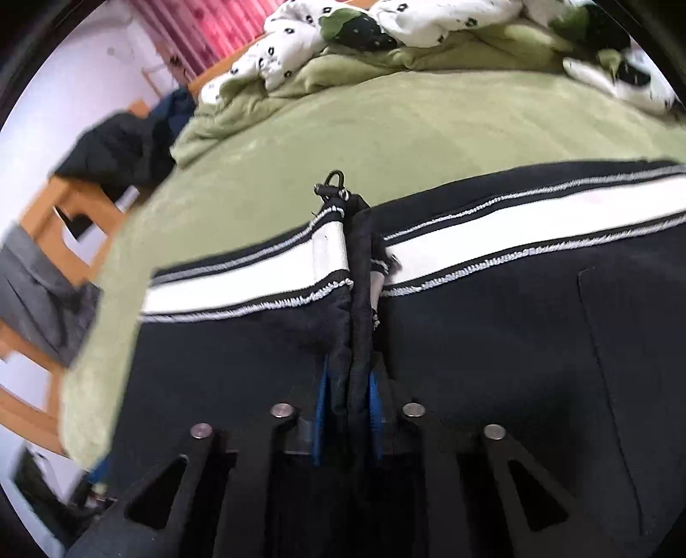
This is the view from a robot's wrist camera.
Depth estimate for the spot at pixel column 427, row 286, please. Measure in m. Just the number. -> 0.139
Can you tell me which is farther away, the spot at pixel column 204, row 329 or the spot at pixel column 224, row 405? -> spot at pixel column 204, row 329
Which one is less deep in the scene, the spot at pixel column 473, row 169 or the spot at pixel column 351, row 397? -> spot at pixel column 351, row 397
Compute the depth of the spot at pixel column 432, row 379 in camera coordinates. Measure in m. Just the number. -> 0.115
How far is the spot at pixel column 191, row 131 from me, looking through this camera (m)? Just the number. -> 0.612
